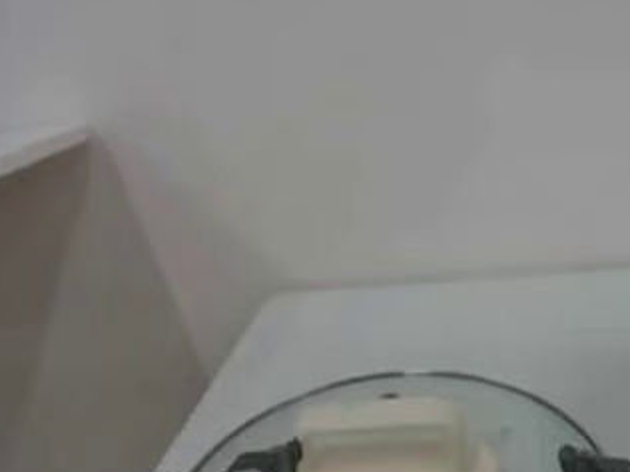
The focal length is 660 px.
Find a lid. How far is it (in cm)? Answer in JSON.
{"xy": [429, 445], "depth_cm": 38.7}
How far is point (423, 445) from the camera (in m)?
0.387
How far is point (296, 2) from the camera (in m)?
0.616
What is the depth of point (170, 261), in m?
0.743
